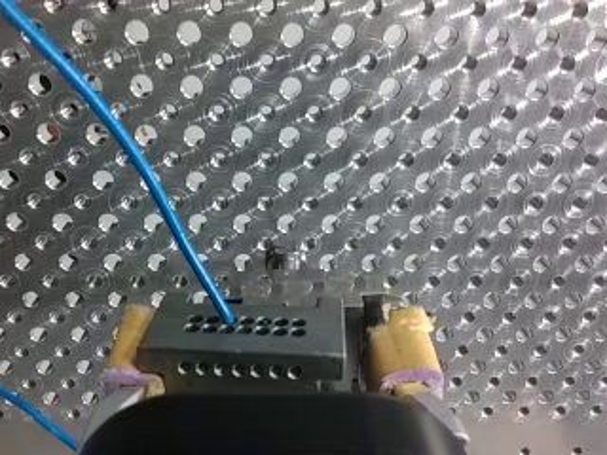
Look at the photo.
What distance separates point (x=35, y=84) from point (x=397, y=228)?
a. 17 cm b. 8 cm

a

Depth difference? point (x=501, y=345) vs. point (x=348, y=105).
a. 6 cm b. 11 cm c. 3 cm

a

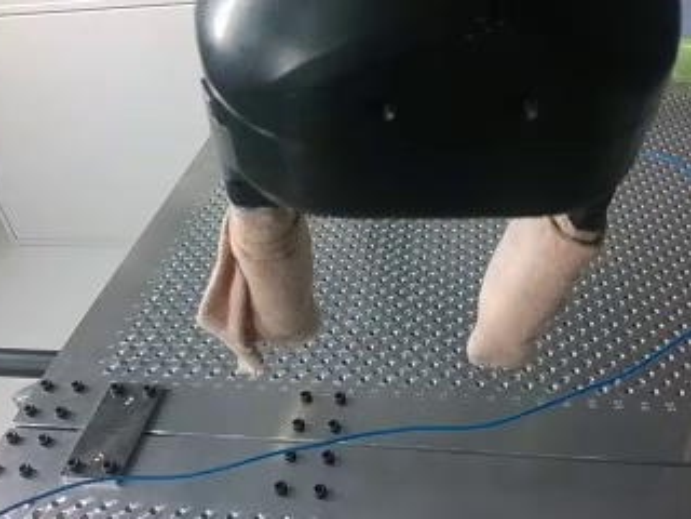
What distance separates point (x=93, y=476) from point (x=385, y=463)?
a. 23 cm b. 9 cm c. 6 cm d. 15 cm

a

